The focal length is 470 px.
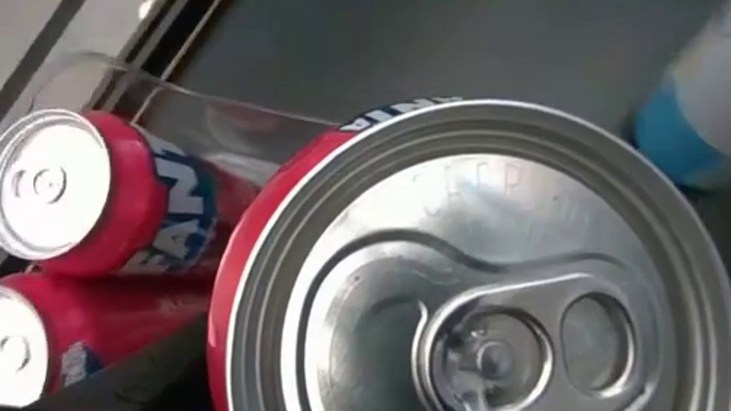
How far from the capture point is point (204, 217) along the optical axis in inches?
7.51

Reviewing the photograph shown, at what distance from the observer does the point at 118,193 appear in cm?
15.5

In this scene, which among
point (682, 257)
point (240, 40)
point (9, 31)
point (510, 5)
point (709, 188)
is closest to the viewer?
point (682, 257)

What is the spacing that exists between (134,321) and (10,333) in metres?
0.036

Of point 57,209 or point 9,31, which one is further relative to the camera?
point 9,31

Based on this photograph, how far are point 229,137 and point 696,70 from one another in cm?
24.5

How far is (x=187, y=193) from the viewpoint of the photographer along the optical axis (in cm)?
18.1

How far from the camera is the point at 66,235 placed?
0.152 metres

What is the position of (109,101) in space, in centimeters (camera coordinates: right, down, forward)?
(-16.3, -6.6, 30.7)

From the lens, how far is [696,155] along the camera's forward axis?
0.201 m

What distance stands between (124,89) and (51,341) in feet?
0.676

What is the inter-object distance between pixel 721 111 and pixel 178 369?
0.644 feet

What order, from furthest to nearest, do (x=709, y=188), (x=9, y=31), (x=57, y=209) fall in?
(x=9, y=31) → (x=709, y=188) → (x=57, y=209)

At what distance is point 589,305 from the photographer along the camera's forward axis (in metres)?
0.048

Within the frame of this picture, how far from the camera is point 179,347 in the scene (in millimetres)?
74

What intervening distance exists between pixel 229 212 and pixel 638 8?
9.52 inches

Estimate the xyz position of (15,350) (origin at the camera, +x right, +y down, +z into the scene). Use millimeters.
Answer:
(-110, 46, 147)

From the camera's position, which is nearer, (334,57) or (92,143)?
(92,143)

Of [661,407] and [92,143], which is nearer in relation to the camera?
[661,407]

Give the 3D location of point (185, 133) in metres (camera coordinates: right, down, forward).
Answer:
(-0.114, -0.046, 0.305)

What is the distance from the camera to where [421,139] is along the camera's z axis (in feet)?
0.172

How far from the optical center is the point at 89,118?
16.1 cm

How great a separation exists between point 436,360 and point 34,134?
0.172 metres
